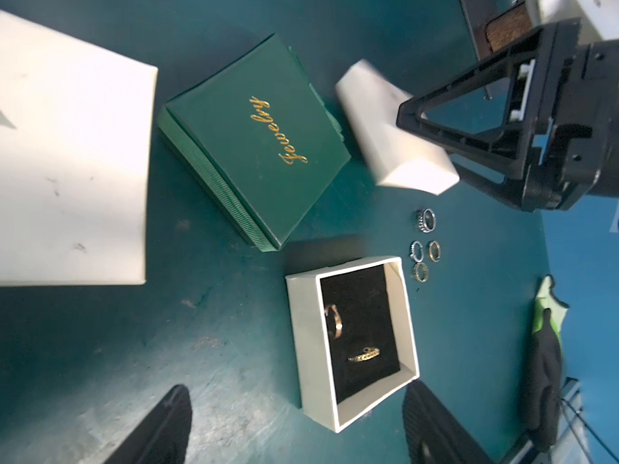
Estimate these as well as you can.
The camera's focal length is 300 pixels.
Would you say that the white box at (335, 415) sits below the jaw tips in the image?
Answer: yes
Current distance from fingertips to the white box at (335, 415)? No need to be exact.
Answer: roughly 0.10 m
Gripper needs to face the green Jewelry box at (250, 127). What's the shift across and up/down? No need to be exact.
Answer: left: 0.03 m; up: 0.05 m
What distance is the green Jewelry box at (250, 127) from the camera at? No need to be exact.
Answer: roughly 0.16 m
